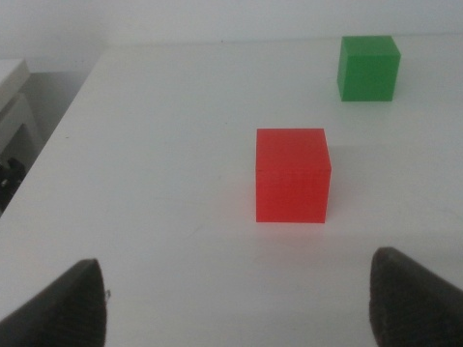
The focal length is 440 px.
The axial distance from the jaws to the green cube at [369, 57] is 0.333 metres.
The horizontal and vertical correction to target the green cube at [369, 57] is 0.134 metres to the right and 0.018 metres up.
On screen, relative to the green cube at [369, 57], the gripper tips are lower.
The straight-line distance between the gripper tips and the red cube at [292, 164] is 0.179 metres.
